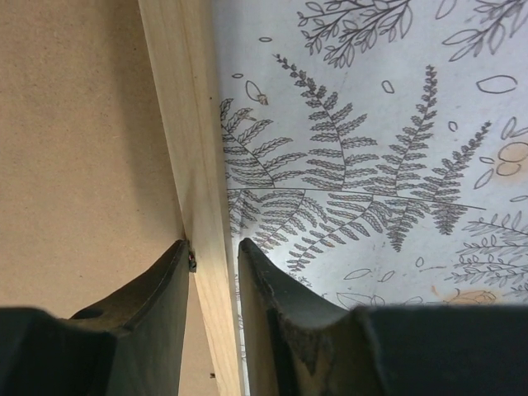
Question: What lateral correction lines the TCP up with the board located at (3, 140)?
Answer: Left: 3.1 inches.

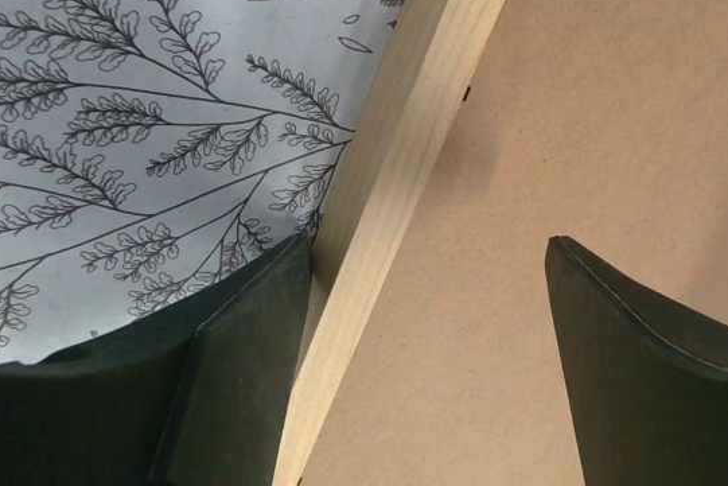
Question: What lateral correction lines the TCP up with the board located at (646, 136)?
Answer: Right: 3.0 inches.

